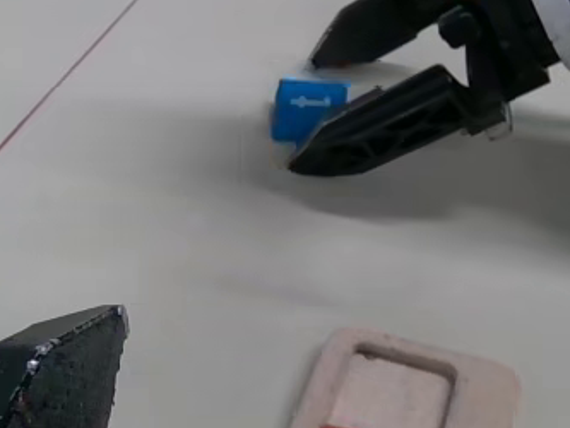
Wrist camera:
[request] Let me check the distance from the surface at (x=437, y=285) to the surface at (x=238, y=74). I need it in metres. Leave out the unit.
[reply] 0.157
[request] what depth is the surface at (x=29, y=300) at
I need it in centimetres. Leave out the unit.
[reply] 23.7
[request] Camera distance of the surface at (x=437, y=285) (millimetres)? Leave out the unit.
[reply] 234
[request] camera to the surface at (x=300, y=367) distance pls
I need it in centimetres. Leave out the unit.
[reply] 21.1
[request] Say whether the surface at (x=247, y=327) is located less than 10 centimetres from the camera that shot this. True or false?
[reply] False
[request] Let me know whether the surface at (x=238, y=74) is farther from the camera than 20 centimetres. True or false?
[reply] True
